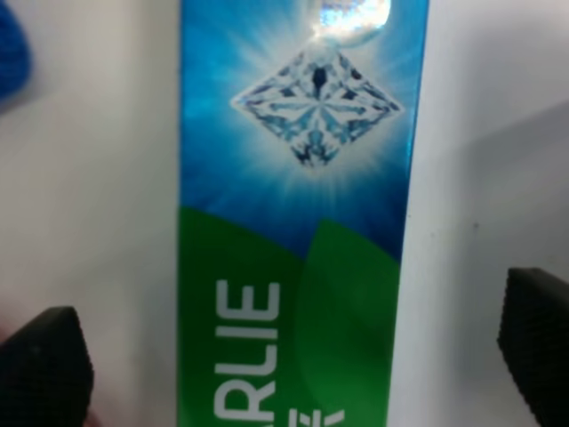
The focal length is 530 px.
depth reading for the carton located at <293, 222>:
13.3 cm
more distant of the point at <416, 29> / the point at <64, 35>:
The point at <64, 35>
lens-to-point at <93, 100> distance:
16.9 cm
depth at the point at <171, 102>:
16.6 cm
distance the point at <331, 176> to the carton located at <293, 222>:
1.5 cm
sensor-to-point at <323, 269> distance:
13.5 cm
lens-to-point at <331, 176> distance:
13.0 cm
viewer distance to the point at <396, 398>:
18.5 cm
